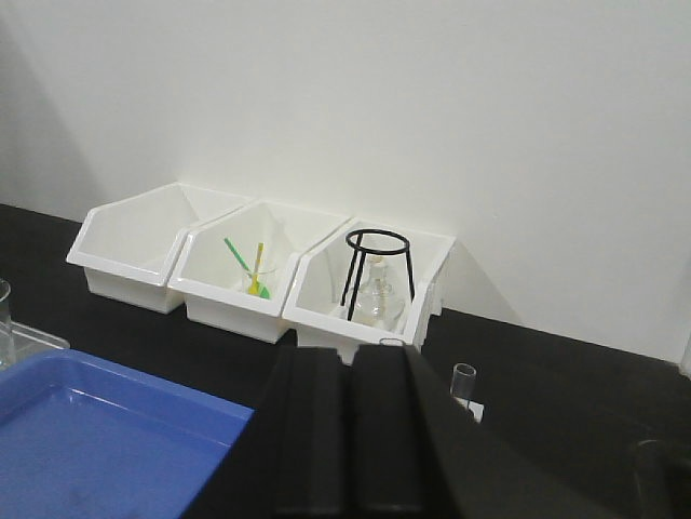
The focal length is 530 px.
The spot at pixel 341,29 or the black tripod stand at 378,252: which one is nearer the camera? the black tripod stand at 378,252
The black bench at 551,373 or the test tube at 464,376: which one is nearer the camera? the test tube
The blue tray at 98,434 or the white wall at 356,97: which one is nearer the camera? the blue tray
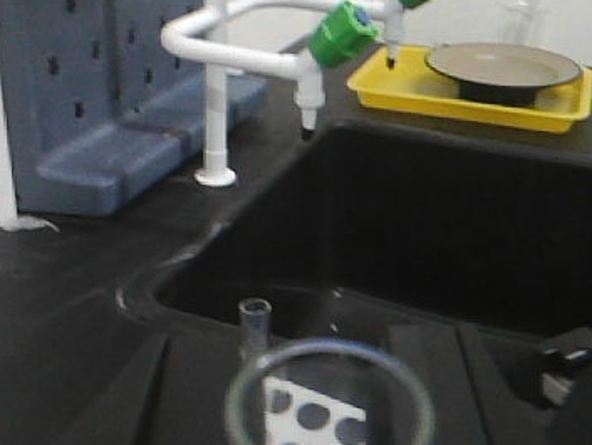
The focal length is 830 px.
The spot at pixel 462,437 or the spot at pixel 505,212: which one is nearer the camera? the spot at pixel 462,437
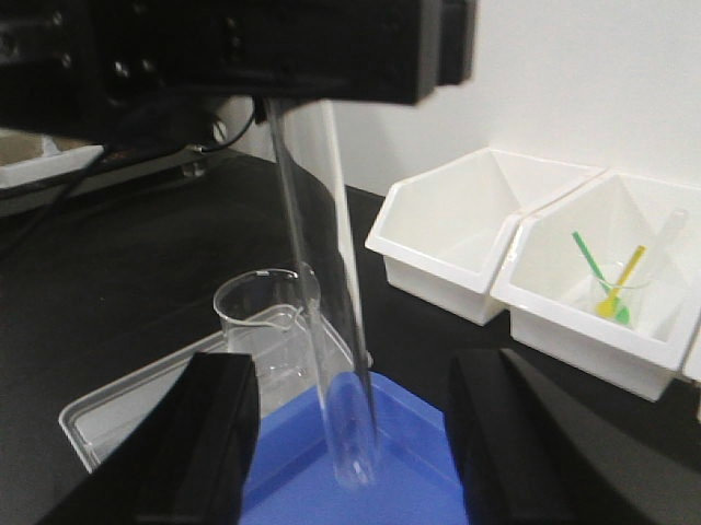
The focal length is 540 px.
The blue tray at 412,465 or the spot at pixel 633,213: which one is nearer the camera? the blue tray at 412,465
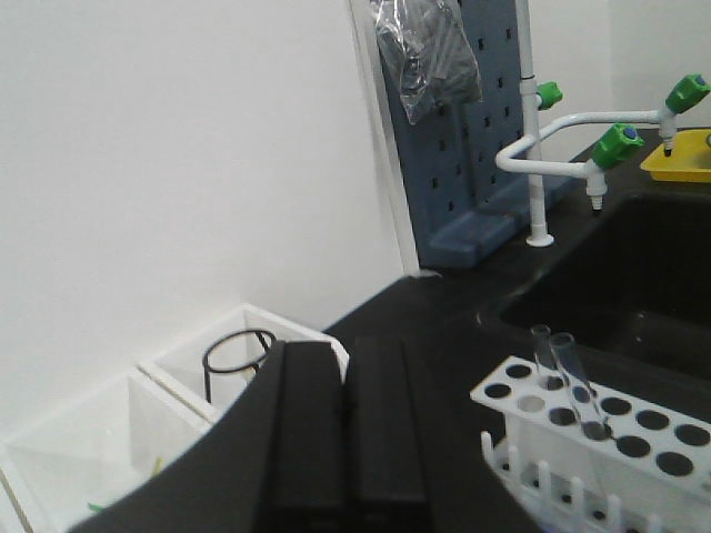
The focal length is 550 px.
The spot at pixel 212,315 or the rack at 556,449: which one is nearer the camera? the rack at 556,449
